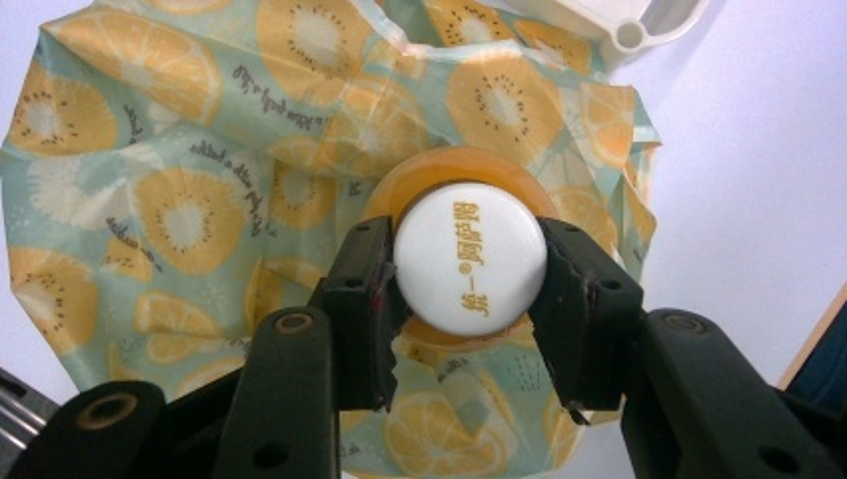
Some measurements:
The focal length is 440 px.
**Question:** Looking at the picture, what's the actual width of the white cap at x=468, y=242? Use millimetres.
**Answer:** 32 millimetres

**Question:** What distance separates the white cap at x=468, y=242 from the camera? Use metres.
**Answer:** 0.092 metres

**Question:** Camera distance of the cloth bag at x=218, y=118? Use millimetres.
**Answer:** 165 millimetres

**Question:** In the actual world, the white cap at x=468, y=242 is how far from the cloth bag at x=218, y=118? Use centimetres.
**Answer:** 12.3 centimetres

